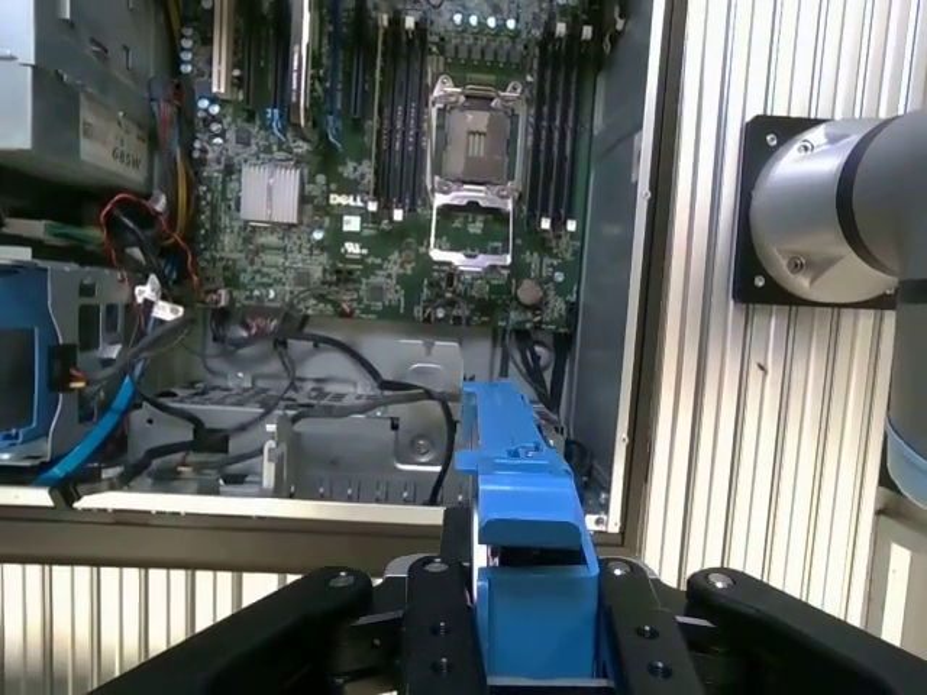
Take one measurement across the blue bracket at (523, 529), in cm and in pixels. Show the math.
Actual size: about 2.0 cm
Opposite edges: (477, 536), (584, 522)
Size in pixels = sqrt((584 - 477)^2 + (536 - 522)^2) = 108 px
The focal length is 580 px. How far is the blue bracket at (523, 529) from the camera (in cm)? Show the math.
Distance = focal length * actual size / size in pixels = 580 * 2.0 / 108 = 10.7 cm
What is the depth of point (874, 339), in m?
0.523
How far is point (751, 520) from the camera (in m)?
0.529
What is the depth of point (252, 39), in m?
0.439
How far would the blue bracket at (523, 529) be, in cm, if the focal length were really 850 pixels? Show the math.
Distance = focal length * actual size / size in pixels = 850 * 2.0 / 108 = 15.7 cm
